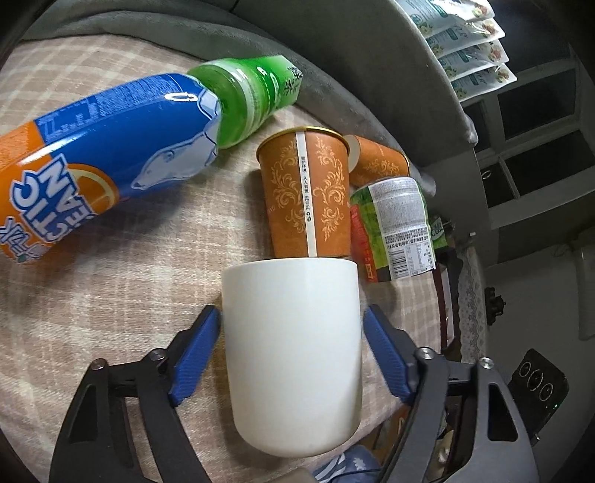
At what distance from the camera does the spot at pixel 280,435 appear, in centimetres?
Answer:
7.3 centimetres
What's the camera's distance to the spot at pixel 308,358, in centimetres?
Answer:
8.2 centimetres
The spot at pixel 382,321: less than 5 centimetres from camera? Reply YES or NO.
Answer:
NO
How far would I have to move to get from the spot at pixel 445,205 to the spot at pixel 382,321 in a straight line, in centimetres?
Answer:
69.2 centimetres
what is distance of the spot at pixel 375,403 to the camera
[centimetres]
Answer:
19.5 centimetres
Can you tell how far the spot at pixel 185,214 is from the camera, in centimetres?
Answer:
13.1 centimetres
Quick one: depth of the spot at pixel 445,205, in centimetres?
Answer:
60.1 centimetres
